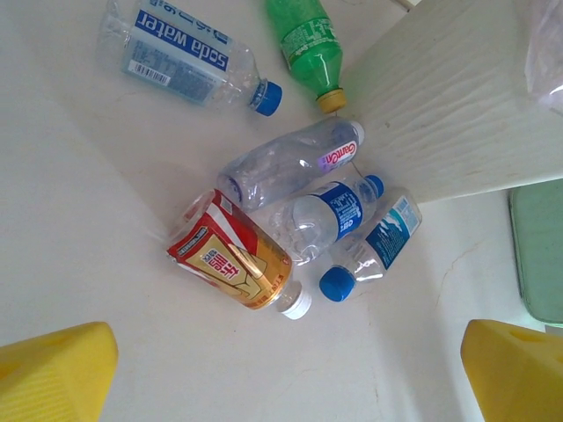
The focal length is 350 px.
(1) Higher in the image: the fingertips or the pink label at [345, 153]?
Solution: the pink label at [345, 153]
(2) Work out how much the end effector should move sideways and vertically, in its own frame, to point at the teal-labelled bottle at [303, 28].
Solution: right: 1.9cm, up: 8.8cm
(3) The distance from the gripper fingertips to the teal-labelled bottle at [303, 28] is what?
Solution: 35.4cm
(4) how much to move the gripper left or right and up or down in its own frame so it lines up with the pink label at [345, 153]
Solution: right: 6.2cm, down: 3.0cm
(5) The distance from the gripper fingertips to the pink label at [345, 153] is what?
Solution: 28.8cm
